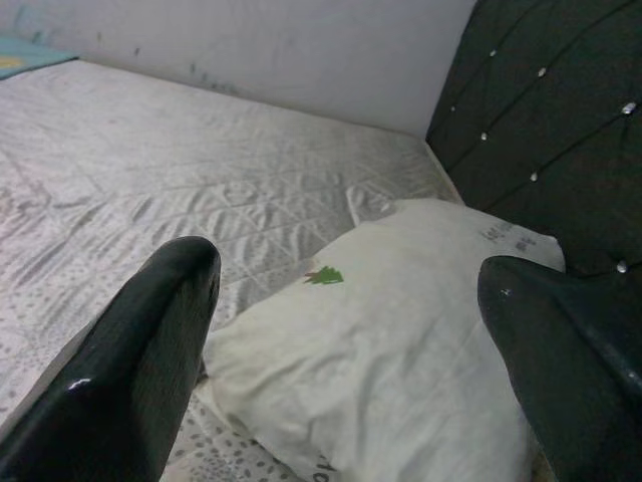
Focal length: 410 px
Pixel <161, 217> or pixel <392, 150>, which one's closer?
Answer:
That would be pixel <161, 217>.
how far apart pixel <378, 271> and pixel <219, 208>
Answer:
Estimated: 430 mm.
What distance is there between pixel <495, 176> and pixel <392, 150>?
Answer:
~411 mm
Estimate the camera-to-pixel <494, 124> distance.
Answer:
Maybe 998 mm.
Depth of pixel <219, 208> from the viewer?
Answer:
That's 791 mm.
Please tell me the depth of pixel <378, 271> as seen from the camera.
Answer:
Approximately 467 mm.
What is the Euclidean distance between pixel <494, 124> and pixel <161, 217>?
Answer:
795 mm
